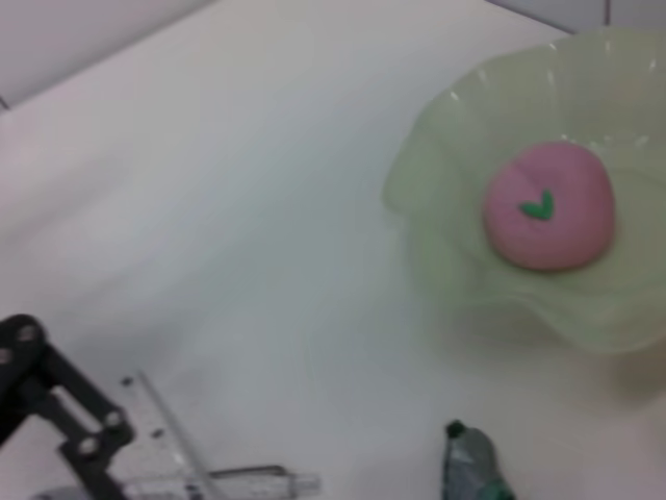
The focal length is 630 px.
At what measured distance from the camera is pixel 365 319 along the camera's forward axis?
34.4 cm

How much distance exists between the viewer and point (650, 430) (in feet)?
0.870

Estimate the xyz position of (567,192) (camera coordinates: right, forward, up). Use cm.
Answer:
(11.1, 31.0, 2.9)

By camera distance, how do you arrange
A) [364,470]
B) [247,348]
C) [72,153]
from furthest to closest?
1. [72,153]
2. [247,348]
3. [364,470]

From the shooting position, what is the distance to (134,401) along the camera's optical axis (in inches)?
13.57

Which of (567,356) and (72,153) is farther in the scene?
(72,153)

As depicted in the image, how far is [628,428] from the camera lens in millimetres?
268

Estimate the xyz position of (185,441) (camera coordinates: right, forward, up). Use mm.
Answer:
(-77, 319, -95)

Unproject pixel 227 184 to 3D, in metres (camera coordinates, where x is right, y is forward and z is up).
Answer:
(-0.082, 0.462, 0.049)

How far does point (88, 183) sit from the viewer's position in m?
0.512

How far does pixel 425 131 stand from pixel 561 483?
0.640 feet

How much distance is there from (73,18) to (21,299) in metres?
0.350

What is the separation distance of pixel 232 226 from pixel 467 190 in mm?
162

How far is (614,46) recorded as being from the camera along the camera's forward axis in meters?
0.370

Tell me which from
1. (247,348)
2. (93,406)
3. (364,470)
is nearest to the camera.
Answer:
(93,406)

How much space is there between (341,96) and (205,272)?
0.631 feet

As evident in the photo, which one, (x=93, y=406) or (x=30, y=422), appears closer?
(x=93, y=406)

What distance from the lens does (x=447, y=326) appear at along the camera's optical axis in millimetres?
327

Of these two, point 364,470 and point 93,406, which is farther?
point 364,470

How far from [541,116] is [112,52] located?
0.493 m

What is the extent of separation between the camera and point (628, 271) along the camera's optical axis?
12.45 inches

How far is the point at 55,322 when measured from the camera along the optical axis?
40.6 cm

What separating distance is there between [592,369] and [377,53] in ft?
1.118
